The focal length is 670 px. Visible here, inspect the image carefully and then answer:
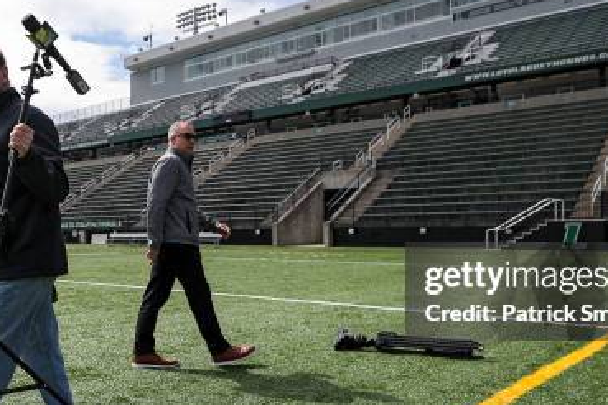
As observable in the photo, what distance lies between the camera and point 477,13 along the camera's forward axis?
3790 cm

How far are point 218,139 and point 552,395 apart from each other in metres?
40.8

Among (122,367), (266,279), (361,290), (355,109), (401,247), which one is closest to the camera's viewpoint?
(122,367)

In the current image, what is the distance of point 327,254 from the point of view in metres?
18.9

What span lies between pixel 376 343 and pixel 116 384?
202cm

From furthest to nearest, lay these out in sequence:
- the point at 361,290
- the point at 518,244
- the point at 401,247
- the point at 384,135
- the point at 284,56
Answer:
the point at 284,56
the point at 384,135
the point at 401,247
the point at 518,244
the point at 361,290

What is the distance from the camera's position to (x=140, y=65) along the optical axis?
60.4 meters

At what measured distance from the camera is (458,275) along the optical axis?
6.49 metres

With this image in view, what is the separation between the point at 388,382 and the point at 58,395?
2.17 meters

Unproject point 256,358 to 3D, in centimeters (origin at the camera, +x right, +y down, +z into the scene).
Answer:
(-37, 120, 525)

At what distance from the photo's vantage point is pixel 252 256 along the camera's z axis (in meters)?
18.8

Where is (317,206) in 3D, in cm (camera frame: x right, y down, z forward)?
(56, 16, 2845)

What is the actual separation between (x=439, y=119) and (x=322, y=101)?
835 centimetres

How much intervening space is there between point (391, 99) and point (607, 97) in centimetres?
1225

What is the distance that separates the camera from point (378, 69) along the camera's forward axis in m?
39.3

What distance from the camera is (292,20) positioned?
4726cm

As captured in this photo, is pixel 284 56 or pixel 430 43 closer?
pixel 430 43

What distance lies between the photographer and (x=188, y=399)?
413cm

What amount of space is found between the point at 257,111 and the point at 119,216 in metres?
10.4

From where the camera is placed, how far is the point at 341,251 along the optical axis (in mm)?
20578

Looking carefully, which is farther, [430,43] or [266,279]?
[430,43]

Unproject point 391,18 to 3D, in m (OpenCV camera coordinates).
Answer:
(5.56, -11.68, 42.41)

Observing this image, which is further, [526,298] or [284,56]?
[284,56]
